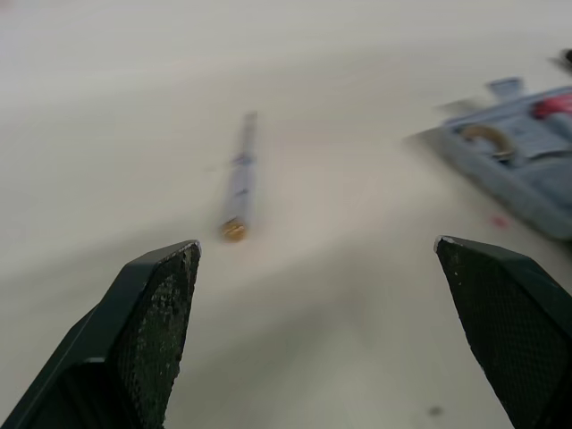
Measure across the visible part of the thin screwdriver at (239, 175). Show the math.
Real size ≈ 1.4 cm
Edges: (230, 174), (254, 179)
Size in pixels = √((254 − 230)² + (179 − 174)²) = 25 px
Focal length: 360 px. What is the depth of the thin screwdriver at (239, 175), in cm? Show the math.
Depth = focal length × real size / size in pixels = 360 × 1.4 / 25 = 20.2 cm
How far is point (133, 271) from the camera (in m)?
0.072
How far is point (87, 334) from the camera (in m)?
0.059
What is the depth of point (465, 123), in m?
0.264
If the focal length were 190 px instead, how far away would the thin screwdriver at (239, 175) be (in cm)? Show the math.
Depth = focal length × real size / size in pixels = 190 × 1.4 / 25 = 10.6 cm
